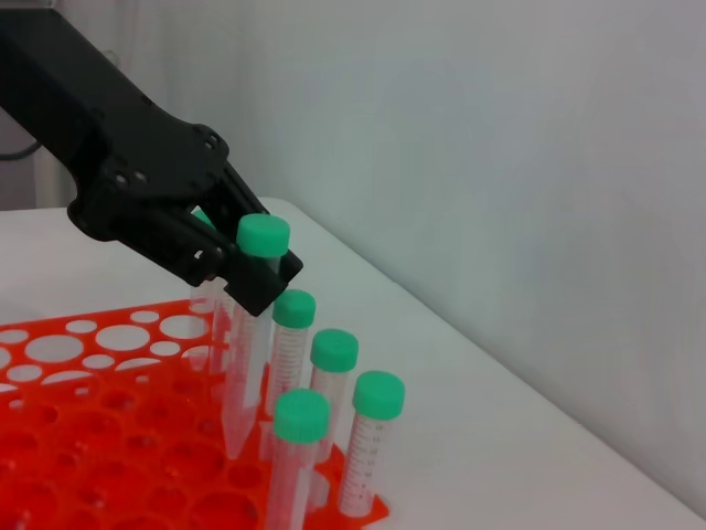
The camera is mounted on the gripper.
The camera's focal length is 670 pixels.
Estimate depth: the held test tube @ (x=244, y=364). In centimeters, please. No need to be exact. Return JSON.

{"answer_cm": 33}

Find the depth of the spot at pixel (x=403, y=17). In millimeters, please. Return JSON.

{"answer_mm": 557}

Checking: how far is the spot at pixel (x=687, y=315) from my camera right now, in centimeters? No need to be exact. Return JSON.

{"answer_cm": 40}

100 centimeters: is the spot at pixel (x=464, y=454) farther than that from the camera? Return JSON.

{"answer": false}

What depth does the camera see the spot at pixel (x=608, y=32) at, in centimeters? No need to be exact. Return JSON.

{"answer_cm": 41}

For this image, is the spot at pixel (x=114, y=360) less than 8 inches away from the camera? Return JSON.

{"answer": false}

